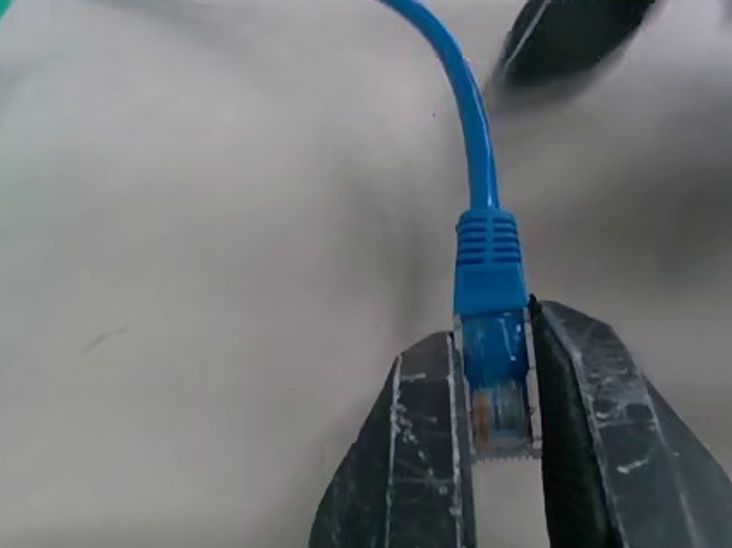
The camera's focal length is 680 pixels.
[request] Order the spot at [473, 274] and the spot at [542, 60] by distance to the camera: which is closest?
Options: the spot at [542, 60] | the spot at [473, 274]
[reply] the spot at [473, 274]
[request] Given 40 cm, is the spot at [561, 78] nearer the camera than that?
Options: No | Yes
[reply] Yes
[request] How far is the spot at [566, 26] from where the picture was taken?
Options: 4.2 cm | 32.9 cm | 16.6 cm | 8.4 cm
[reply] 16.6 cm
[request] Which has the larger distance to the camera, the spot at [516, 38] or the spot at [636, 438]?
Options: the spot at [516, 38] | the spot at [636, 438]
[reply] the spot at [516, 38]
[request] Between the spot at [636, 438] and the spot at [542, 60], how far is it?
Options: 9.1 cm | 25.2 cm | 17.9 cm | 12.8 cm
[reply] 12.8 cm
